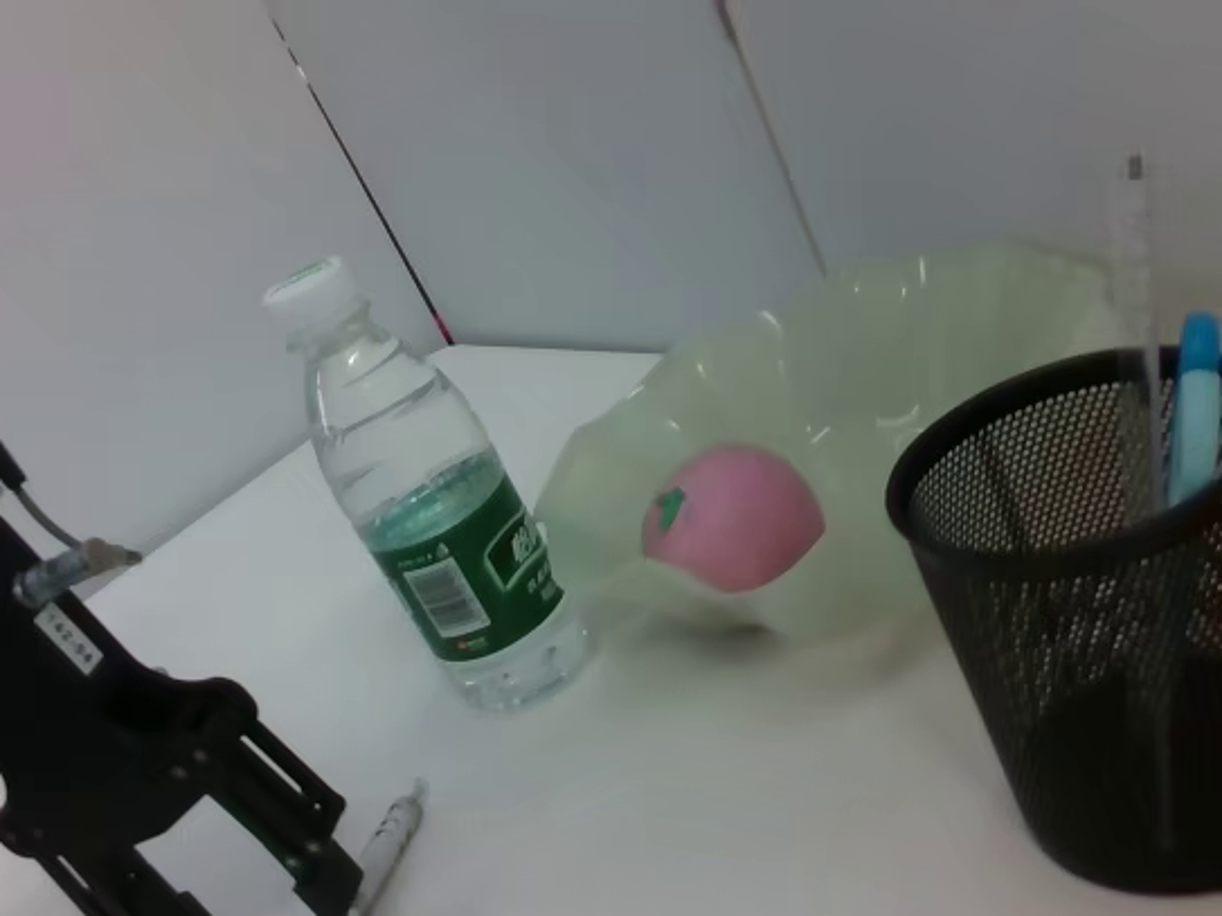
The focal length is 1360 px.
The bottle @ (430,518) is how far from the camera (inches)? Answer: 18.9 in.
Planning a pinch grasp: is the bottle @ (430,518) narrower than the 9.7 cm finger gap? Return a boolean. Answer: True
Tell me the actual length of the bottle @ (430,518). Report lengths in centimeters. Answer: 17.9 cm.
